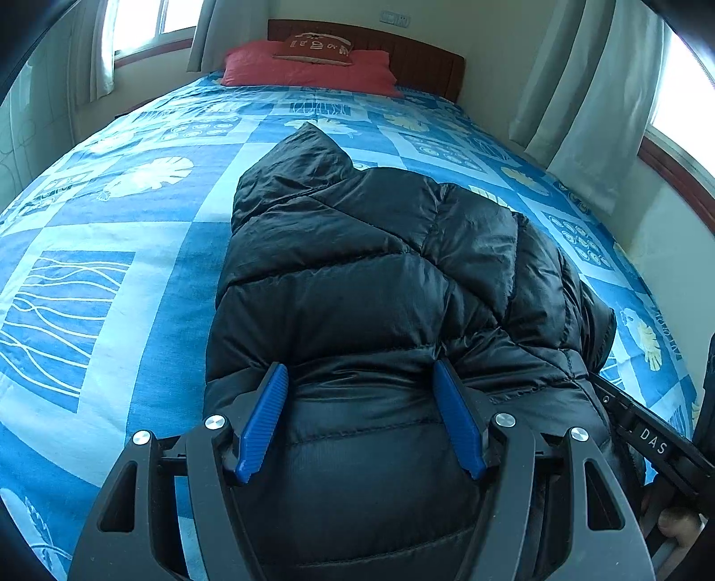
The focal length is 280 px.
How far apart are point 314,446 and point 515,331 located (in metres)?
0.10

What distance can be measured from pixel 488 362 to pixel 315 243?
9.5 cm

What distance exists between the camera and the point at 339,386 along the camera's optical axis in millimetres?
108

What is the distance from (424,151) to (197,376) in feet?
1.64

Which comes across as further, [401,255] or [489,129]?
[489,129]

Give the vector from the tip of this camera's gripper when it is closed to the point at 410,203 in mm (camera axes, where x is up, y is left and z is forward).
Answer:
(84, -26, 1)

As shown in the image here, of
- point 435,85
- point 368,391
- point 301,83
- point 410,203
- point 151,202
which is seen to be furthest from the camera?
point 435,85

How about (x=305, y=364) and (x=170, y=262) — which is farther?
(x=170, y=262)

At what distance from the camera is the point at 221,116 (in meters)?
0.43

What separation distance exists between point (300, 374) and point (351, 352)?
24 millimetres

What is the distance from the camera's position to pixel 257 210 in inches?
5.68

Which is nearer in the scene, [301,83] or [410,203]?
[410,203]

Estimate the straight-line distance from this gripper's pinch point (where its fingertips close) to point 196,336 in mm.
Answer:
105

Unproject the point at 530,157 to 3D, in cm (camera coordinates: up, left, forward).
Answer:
(45.1, -53.8, 65.5)

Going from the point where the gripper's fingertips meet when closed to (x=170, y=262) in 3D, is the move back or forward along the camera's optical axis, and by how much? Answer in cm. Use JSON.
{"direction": "forward", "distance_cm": 4.6}

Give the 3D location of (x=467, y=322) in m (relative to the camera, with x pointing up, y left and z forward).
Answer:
(-0.010, -0.049, 0.117)

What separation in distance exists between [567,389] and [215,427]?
145 mm

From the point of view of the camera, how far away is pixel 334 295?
4.50 inches

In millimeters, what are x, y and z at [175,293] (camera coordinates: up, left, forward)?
(5, 132, 162)

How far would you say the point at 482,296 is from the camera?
0.12 meters

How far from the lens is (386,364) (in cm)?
11.1

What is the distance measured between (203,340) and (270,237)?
8.1 cm

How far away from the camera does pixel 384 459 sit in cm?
9.0

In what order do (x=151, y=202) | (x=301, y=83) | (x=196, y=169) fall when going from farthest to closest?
1. (x=301, y=83)
2. (x=196, y=169)
3. (x=151, y=202)

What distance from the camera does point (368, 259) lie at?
0.394 ft

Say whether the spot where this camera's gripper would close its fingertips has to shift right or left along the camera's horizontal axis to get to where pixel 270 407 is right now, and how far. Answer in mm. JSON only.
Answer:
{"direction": "left", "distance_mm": 31}

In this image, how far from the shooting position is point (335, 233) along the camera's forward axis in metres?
0.12
